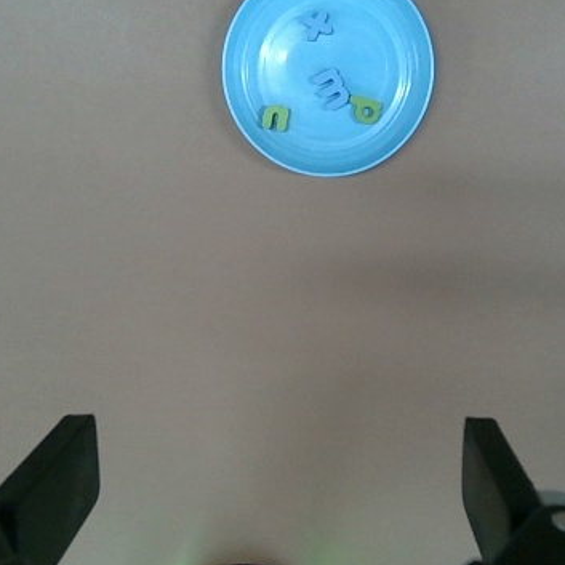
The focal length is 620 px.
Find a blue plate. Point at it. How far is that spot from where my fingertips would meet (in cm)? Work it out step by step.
Where the fingertips would meet: at (279, 452), depth ≈ 16.4 cm
Blue plate: at (282, 37), depth ≈ 59.1 cm
Forward = object depth - fingertip depth = 59.1 - 16.4 = 42.7 cm
Right of the fingertips ≈ -2.4 cm
Down from the fingertips ≈ -23.4 cm
Total distance = √(forward² + right² + down²) = √(42.7² + (-2.4)² + (-23.4)²) = 48.8 cm
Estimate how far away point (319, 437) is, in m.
0.69
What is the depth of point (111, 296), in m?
0.64
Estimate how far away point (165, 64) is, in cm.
59.6
